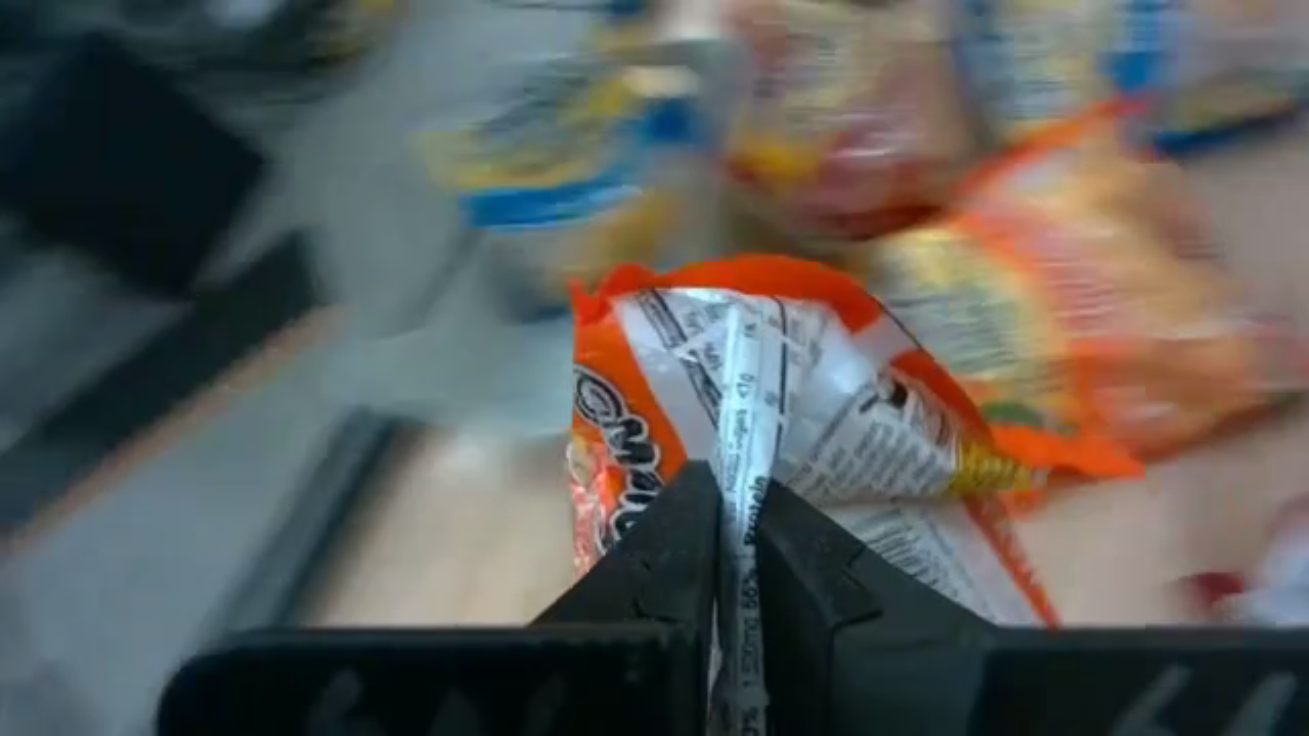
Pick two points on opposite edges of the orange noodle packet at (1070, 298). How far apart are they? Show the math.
Physical size ~ 12.9 cm
Edge pixels: (981, 172), (1176, 447)
Size in the image = sqrt((1176 - 981)**2 + (447 - 172)**2) = 337 px
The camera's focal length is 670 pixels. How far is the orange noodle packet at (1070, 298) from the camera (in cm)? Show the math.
Depth = focal length * physical size / size in the image = 670 * 12.9 / 337 = 25.6 cm
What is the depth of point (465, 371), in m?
0.34
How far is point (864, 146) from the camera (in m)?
0.28
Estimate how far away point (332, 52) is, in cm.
274.7
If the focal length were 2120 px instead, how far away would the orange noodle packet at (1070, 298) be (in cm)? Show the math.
Depth = focal length * physical size / size in the image = 2120 * 12.9 / 337 = 81.2 cm
